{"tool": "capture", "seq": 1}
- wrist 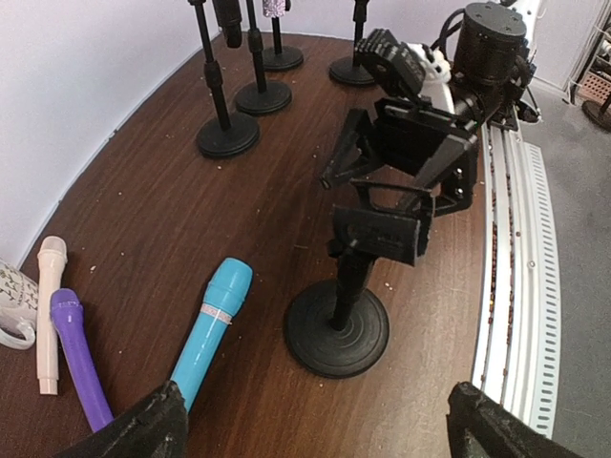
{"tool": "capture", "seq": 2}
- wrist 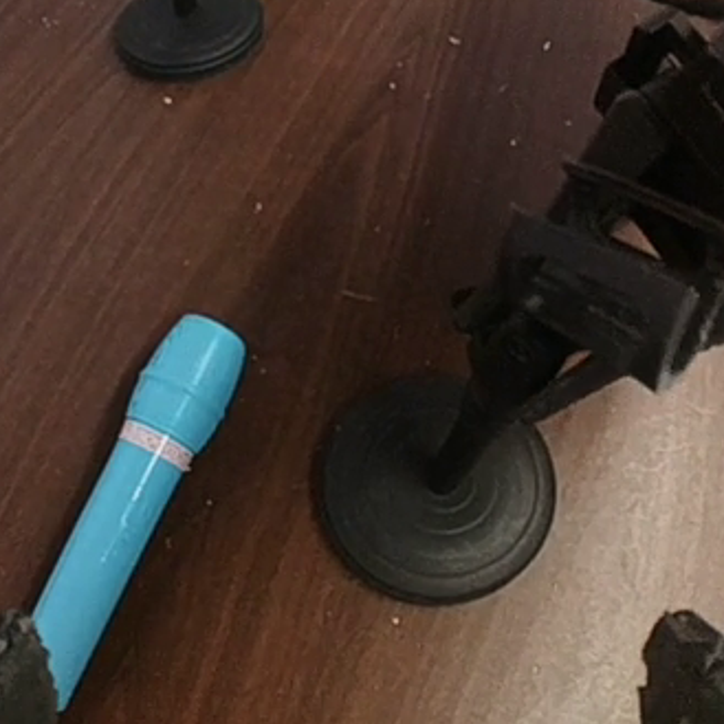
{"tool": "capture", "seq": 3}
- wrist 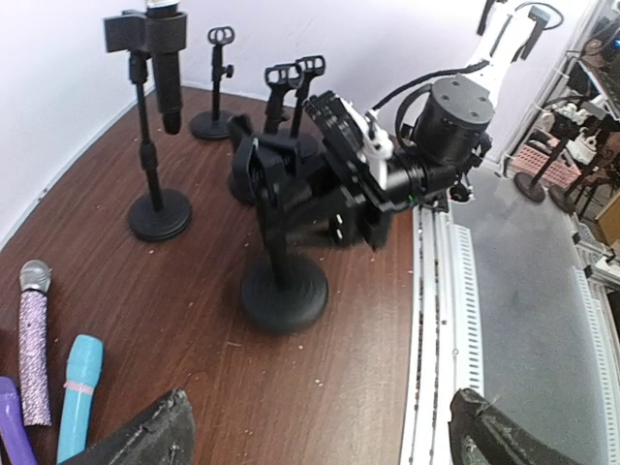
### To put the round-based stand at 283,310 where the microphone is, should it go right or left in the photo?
left

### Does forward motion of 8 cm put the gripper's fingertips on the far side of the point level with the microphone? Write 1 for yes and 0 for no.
0

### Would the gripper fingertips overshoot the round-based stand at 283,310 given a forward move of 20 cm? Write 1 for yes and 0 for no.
0

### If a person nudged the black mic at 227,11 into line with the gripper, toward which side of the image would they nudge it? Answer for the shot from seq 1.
right

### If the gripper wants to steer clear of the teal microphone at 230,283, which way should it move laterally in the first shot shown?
right

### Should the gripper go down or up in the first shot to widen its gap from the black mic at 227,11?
down

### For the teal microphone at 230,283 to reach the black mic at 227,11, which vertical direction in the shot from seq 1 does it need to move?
up

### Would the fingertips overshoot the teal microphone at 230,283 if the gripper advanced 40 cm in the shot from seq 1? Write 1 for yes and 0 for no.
1

